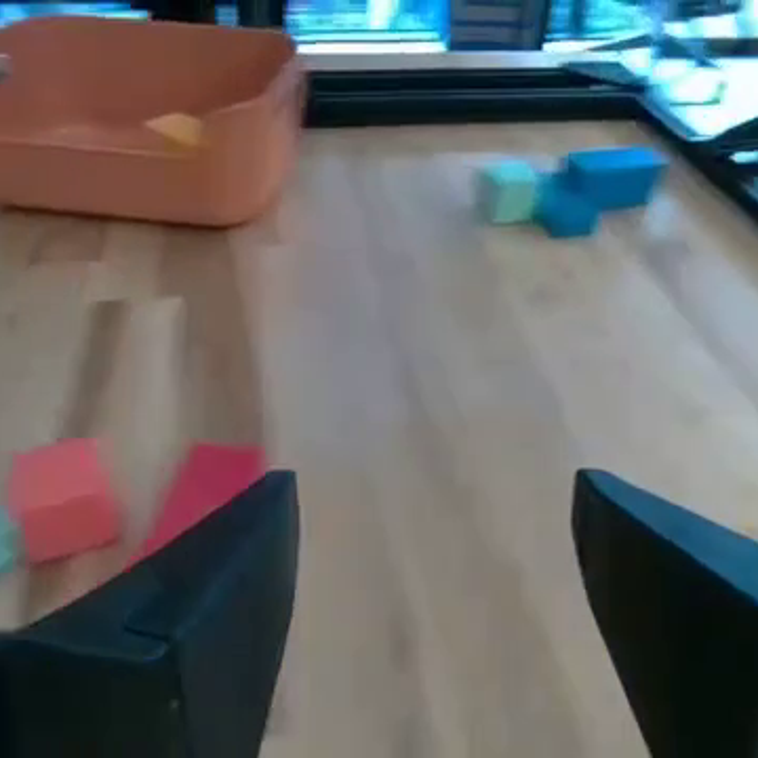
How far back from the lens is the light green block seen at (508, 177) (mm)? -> That's 419 millimeters.
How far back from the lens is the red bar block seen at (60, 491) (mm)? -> That's 229 millimeters.
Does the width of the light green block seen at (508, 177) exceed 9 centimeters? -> No.
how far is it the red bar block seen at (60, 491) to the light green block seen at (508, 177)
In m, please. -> Estimated: 0.312 meters.
